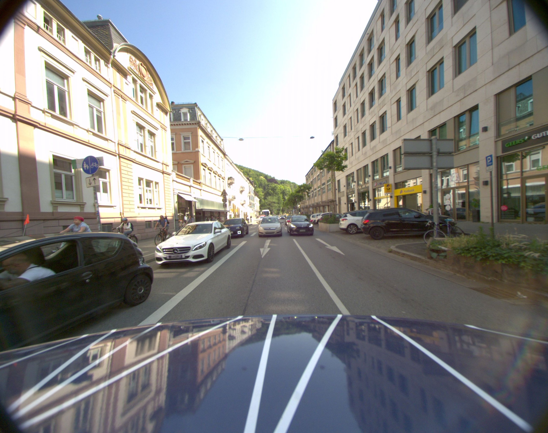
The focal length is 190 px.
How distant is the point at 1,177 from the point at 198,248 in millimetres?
8339

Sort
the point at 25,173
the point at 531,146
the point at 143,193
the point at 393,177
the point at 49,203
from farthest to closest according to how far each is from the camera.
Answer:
1. the point at 393,177
2. the point at 143,193
3. the point at 531,146
4. the point at 49,203
5. the point at 25,173

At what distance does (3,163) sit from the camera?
7.38 metres

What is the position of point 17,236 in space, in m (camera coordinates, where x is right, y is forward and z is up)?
(-10.22, 7.64, -0.72)

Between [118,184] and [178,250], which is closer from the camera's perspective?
[178,250]

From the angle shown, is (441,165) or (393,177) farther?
(393,177)

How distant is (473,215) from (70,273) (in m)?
18.9

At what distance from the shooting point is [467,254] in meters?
4.44

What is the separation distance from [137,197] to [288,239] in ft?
38.2

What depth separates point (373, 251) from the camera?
8435mm

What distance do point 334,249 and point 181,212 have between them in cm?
2068

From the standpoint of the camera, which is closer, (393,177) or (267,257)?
(267,257)

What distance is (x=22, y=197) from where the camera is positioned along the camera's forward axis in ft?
25.7

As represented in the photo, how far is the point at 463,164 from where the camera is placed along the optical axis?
13485mm

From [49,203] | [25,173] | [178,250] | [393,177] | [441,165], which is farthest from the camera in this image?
[393,177]

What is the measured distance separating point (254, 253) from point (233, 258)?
3.41 feet

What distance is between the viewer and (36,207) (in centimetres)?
825

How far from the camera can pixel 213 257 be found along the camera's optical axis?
7158 millimetres

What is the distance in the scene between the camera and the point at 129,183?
531 inches

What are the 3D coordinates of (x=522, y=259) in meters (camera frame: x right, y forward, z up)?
(4.81, 3.73, -0.79)

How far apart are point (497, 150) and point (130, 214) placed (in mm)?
23624

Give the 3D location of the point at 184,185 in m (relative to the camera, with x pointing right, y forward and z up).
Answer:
(-10.31, 21.85, 3.73)

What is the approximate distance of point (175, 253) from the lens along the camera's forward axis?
6.11 metres
